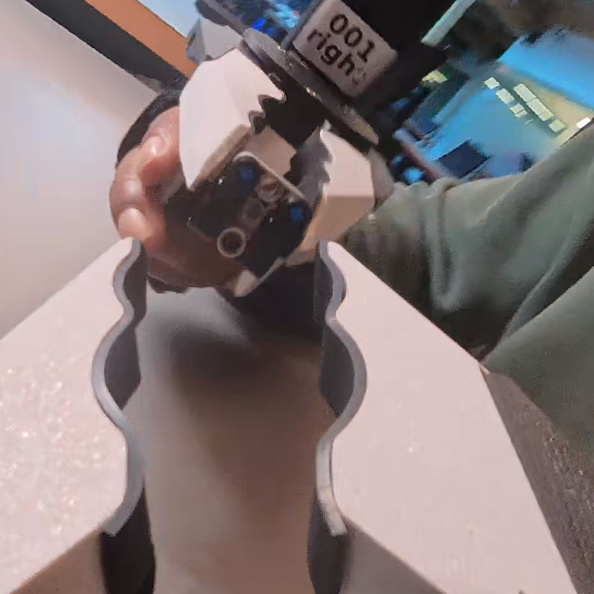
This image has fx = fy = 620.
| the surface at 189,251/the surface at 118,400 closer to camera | the surface at 118,400 |
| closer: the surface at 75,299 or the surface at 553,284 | the surface at 75,299 |
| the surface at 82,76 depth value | 52.5 centimeters |
